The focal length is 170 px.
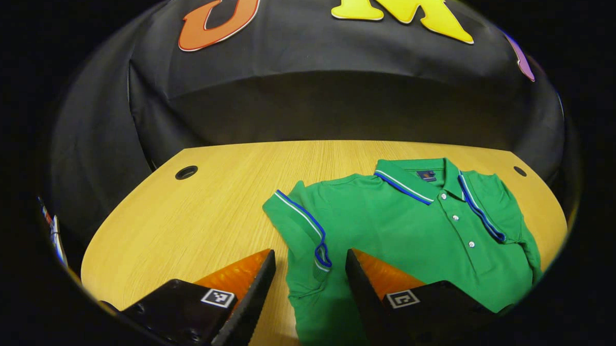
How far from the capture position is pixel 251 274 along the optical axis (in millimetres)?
85

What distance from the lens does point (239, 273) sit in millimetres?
84

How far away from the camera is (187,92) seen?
265 mm

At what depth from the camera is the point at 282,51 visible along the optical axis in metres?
0.215

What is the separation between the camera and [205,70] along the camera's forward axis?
23.1 centimetres

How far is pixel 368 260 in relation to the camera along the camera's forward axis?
105mm
